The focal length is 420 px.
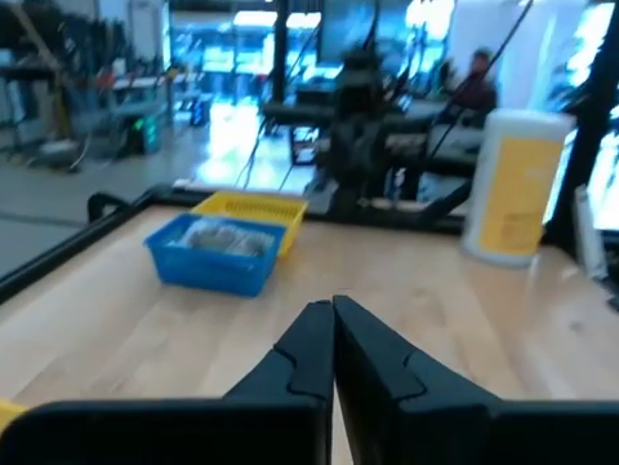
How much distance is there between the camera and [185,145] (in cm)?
497.8

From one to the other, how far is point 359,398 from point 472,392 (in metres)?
0.025

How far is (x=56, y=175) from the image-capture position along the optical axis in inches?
151.98

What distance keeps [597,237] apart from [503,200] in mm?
168

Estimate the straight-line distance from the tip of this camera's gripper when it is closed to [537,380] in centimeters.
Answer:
38.0

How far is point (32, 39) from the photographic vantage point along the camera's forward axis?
381.0cm

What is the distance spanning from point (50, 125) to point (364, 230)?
4632 millimetres

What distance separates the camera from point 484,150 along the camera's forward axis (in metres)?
0.627

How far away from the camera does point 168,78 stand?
443.7 centimetres

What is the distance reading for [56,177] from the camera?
3817 mm

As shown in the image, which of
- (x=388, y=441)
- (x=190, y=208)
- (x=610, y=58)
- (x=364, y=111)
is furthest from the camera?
(x=190, y=208)

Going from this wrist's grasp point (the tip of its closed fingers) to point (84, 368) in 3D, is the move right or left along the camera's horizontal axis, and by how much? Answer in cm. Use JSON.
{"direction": "left", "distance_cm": 21.1}

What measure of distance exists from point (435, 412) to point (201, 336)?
40.6 centimetres

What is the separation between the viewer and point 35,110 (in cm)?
421.1

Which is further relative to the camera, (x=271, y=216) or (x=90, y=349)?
(x=271, y=216)

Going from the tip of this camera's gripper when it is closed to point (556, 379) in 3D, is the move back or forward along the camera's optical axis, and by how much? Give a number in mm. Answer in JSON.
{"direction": "forward", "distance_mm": 297}

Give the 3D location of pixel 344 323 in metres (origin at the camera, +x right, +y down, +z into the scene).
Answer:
(0.007, 0.019, 0.088)

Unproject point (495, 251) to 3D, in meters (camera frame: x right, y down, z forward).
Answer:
(0.279, 0.028, 0.640)

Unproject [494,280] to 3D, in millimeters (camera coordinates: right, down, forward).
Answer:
(256, 67, 590)

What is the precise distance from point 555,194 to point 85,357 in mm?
716

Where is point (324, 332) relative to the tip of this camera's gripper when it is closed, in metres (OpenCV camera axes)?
(-0.002, -0.001, -0.028)

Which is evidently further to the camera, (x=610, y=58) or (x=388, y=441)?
(x=610, y=58)

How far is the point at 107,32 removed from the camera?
4160 mm

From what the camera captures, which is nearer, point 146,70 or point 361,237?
point 361,237

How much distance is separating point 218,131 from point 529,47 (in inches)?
118.13

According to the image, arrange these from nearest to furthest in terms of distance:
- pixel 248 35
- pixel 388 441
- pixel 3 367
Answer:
pixel 388 441 → pixel 3 367 → pixel 248 35

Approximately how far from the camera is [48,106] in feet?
13.662
